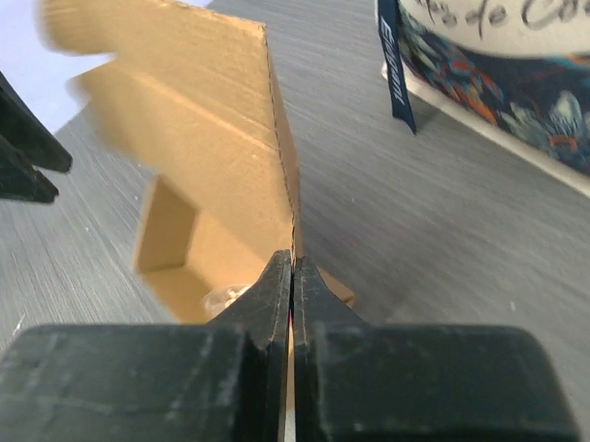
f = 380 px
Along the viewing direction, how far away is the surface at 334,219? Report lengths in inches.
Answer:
approximately 13.7 inches
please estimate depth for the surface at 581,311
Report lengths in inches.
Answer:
approximately 9.5 inches
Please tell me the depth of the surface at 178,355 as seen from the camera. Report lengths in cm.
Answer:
approximately 3.3 centimeters
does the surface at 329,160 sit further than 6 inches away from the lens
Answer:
yes
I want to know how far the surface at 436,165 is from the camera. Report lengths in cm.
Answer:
approximately 33.8 centimeters
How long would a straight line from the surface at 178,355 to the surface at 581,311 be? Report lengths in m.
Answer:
approximately 0.289 meters
